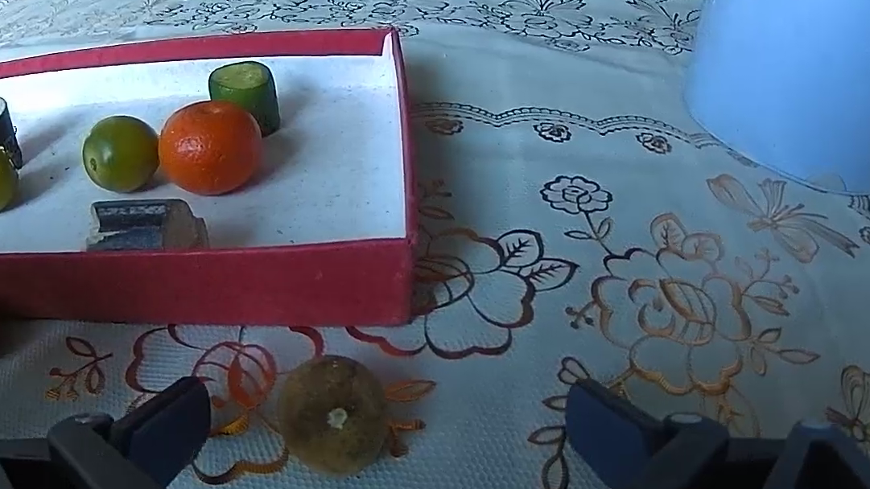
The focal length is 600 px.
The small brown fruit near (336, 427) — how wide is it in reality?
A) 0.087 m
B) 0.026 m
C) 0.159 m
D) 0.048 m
B
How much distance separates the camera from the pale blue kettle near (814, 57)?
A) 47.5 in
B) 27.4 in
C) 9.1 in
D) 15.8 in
C
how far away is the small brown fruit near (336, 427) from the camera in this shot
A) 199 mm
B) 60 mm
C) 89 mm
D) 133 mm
D
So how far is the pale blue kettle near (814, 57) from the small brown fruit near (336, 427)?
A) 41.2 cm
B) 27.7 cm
B
